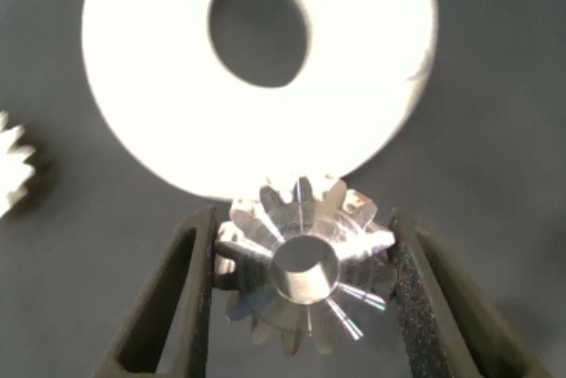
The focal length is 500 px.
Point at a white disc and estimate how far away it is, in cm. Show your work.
Location: (220, 132)
Edges: (89, 82), (424, 82)
Apparent span = 424 - 89 = 335 px
True span ≈ 13.9 cm
Distance from the camera = focal length * true span / apparent span = 500 * 13.9 / 335 = 20.7 cm
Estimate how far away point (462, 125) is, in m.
0.220
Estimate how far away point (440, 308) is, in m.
0.092
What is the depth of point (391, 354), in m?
0.230
